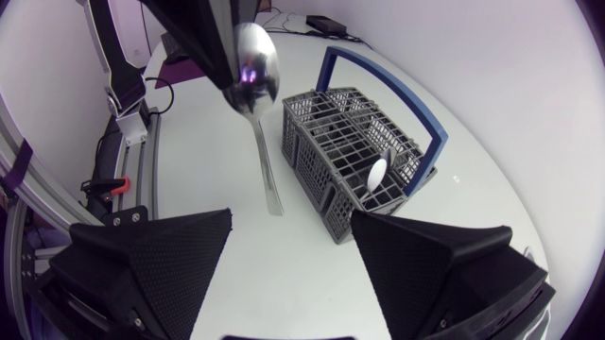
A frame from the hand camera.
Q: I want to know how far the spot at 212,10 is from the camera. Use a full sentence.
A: The spot at 212,10 is at a depth of 6.2 centimeters.
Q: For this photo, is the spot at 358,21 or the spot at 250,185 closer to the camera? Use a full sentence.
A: Between the spot at 358,21 and the spot at 250,185, the one more in the foreground is the spot at 250,185.
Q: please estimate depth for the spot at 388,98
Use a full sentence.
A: In camera coordinates, the spot at 388,98 has a depth of 59.2 centimeters.
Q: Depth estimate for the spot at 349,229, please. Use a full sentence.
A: The image puts the spot at 349,229 at a depth of 25.3 centimeters.
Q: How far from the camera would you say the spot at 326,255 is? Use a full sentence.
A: The camera sees the spot at 326,255 at a depth of 29.3 centimeters.
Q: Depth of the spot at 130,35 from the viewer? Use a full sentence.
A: From the viewpoint of this photo, the spot at 130,35 is 165.0 centimeters away.
